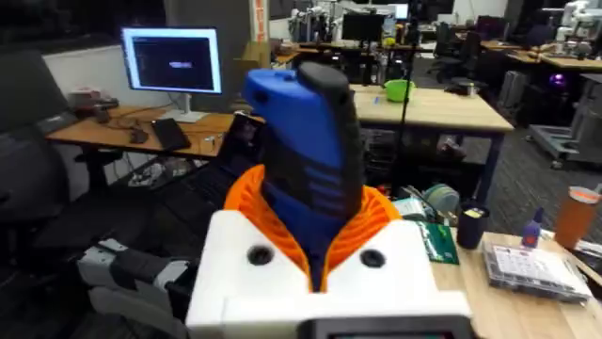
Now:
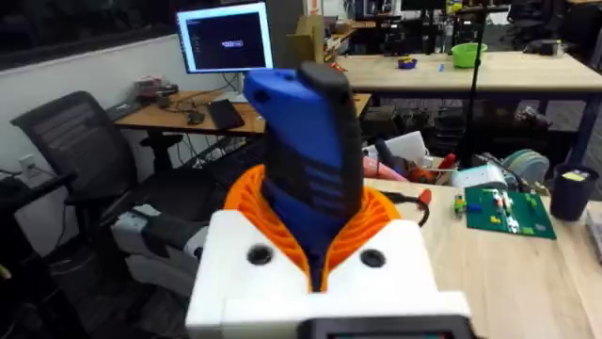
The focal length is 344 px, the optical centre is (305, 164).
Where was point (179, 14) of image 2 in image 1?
[124, 30]
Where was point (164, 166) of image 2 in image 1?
[99, 184]
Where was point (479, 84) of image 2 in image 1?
[407, 119]
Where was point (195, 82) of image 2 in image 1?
[137, 98]
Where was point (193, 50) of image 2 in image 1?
[138, 67]
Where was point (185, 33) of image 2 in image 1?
[131, 49]
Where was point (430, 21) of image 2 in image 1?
[367, 51]
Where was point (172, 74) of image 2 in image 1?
[113, 89]
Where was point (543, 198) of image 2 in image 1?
[451, 229]
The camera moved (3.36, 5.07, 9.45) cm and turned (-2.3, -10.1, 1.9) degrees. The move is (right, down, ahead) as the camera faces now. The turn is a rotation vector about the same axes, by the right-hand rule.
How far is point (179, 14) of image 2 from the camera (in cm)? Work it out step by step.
Same point in image 1: (124, 30)
Lens distortion: small
Corrected for the turn = (124, 30) rotated by (2.3, 10.1, -1.9) degrees = (189, 29)
Disparity in y = 29 - 14 = 15 px
Pixels from centre = 29 - 164 = -135 px
Depth = (focal length * move down - pixels from centre * move ahead) / disparity = (344 * 5.07 - (-135) * 9.45) / 15 = (1744.08 - (-1275.75)) / 15 = 3019.83 / 15 = 201.3 cm
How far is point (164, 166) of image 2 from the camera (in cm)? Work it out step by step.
Same point in image 1: (99, 184)
Lens distortion: small
Corrected for the turn = (99, 184) rotated by (2.3, 10.1, -1.9) degrees = (175, 174)
Disparity in x = 175 - 164 = 11 px
Pixels from centre = 175 - 305 = -130 px
Depth = (focal length * move right - pixels from centre * move ahead) / disparity = (344 * 3.36 - (-130) * 9.45) / 11 = (1155.84 - (-1228.5)) / 11 = 2384.34 / 11 = 216.8 cm
